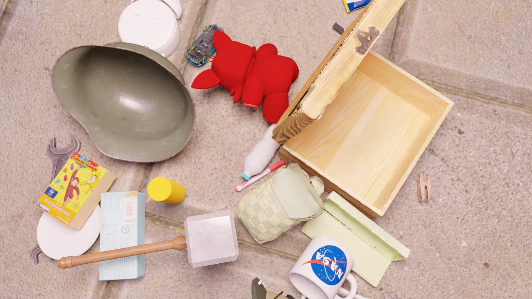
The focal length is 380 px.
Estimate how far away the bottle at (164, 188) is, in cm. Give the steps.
Opposite edges: (147, 187), (185, 193)
Real span across the line of sight: about 7.5 cm
Span in the image = sqrt((185 - 147)^2 + (193 - 187)^2) = 38 px
Distance from the camera = focal length * real span / span in the image = 380 * 7.5 / 38 = 75.0 cm
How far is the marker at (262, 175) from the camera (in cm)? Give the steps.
Opposite edges: (235, 190), (284, 161)
Real span across the line of sight: about 12.1 cm
Span in the image = sqrt((284 - 235)^2 + (190 - 161)^2) = 57 px
Distance from the camera = focal length * real span / span in the image = 380 * 12.1 / 57 = 80.7 cm
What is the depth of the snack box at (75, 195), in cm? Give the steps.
Opposite edges: (96, 163), (56, 219)
Real span across the line of sight: about 13.8 cm
Span in the image = sqrt((96 - 56)^2 + (219 - 163)^2) = 69 px
Distance from the camera = focal length * real span / span in the image = 380 * 13.8 / 69 = 76.0 cm
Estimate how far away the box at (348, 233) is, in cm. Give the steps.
Opposite edges: (326, 196), (406, 258)
Real span across the line of sight: about 19.8 cm
Span in the image = sqrt((406 - 326)^2 + (258 - 196)^2) = 101 px
Distance from the camera = focal length * real span / span in the image = 380 * 19.8 / 101 = 74.5 cm
